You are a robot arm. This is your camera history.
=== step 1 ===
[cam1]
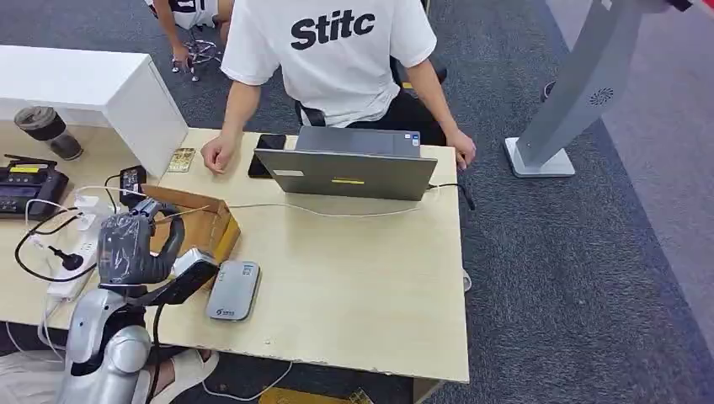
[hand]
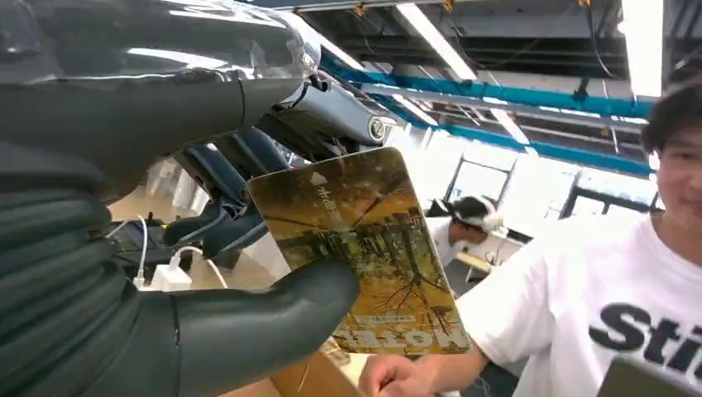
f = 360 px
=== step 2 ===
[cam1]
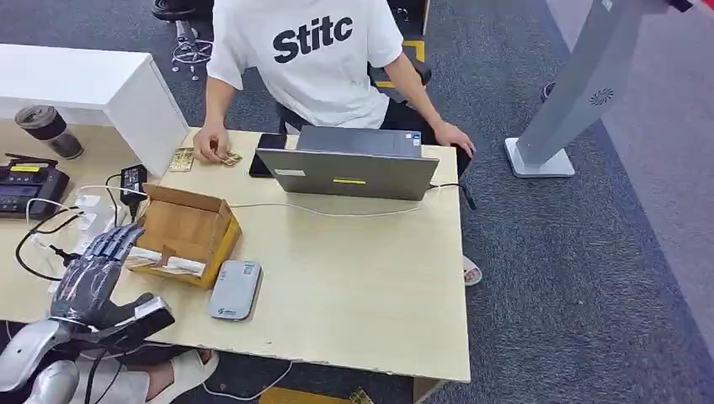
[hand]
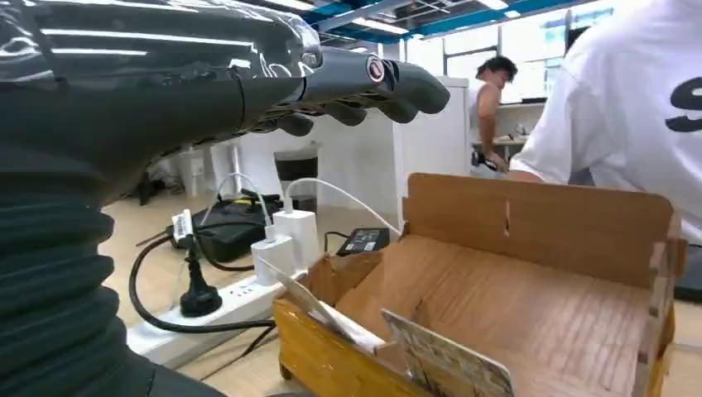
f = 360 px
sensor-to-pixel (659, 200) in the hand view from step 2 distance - 23 centimetres
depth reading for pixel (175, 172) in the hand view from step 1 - 122 centimetres
